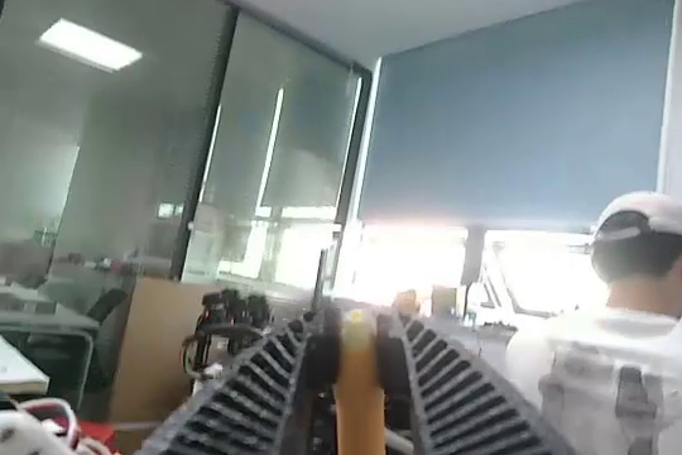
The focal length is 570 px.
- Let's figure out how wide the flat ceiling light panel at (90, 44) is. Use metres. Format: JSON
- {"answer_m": 0.15}
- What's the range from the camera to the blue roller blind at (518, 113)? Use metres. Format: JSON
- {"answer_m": 2.59}
